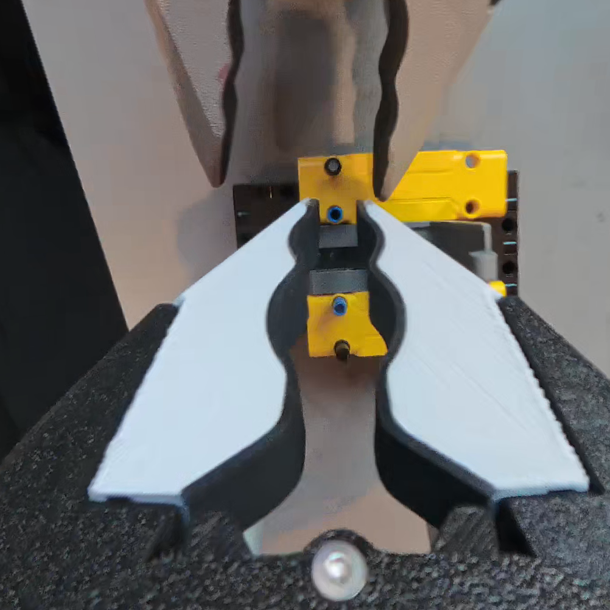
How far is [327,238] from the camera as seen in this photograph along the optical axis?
0.563 ft

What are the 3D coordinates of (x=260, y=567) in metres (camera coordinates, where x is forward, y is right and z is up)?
(0.055, -0.004, -0.027)

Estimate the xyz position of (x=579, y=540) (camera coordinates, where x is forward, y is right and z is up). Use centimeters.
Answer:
(5.9, 3.3, -2.8)

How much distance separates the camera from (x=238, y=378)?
82 mm

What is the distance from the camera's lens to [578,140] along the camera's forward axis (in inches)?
7.44

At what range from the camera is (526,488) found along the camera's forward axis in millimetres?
65

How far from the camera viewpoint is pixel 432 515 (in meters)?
0.07

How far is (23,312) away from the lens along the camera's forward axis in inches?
12.06

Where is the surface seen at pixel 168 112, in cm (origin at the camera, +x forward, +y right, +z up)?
(19.4, -5.3, 7.8)

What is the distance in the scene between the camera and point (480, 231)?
155mm

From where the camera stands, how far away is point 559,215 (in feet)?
0.65

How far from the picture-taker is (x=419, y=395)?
3.04 inches
